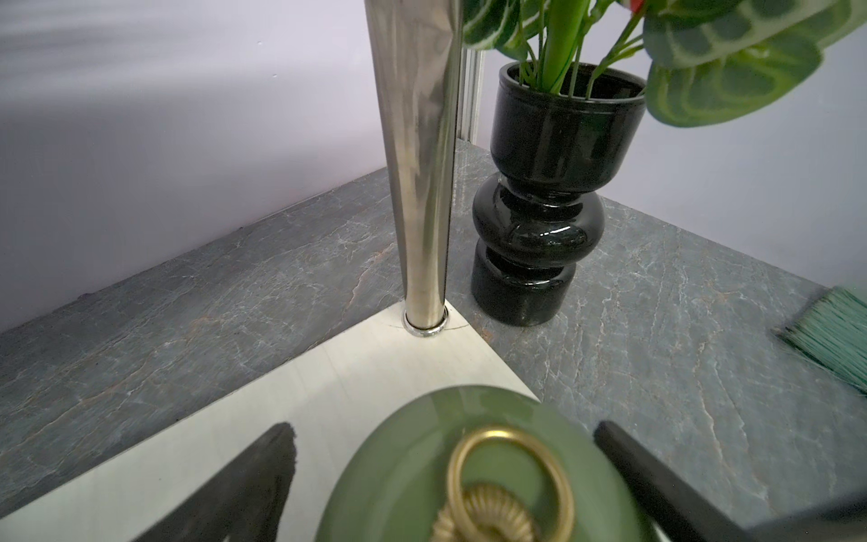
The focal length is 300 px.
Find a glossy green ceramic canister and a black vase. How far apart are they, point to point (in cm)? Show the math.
Glossy green ceramic canister: pixel (386, 501), depth ≈ 6.2 cm
Black vase: pixel (561, 140), depth ≈ 17.8 cm
Difference across the image ≈ 14.1 cm
Depth difference = 17.8 − 6.2 = 11.6 cm
Total distance = √(difference across the image² + depth difference²) = √(14.1² + 11.6²) = 18.3 cm
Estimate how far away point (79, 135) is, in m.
0.27
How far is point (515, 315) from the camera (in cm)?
27.1
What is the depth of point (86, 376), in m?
0.24
